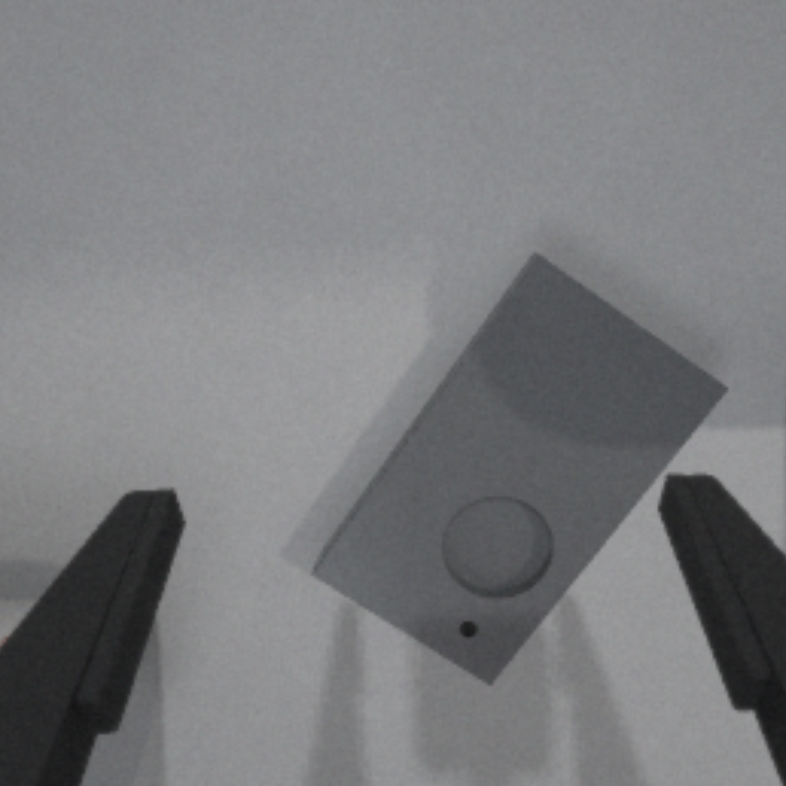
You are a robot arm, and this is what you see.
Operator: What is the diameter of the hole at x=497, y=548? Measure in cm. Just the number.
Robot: 3.9
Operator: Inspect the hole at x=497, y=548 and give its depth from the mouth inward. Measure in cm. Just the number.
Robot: 0.6
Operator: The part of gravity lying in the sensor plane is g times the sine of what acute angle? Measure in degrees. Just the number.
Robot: 15
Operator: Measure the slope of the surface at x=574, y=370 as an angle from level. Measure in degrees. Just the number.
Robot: 0
